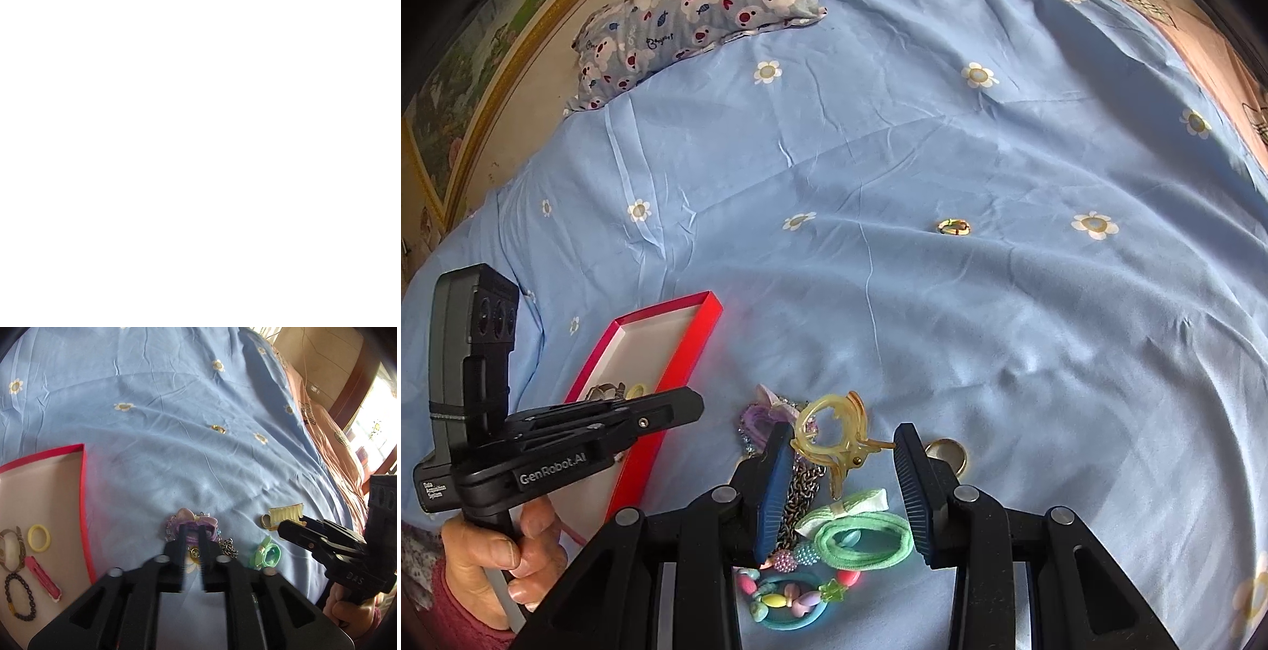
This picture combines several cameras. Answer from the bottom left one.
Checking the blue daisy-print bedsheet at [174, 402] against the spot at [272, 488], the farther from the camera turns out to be the blue daisy-print bedsheet at [174, 402].
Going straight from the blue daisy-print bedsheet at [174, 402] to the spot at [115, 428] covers 6.5 inches.
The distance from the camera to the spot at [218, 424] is 12.8 inches.
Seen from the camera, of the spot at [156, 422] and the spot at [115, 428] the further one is the spot at [156, 422].
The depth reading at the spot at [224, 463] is 9.6 inches.
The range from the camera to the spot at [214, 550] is 3.5 inches.
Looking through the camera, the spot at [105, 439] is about 8.1 inches away.
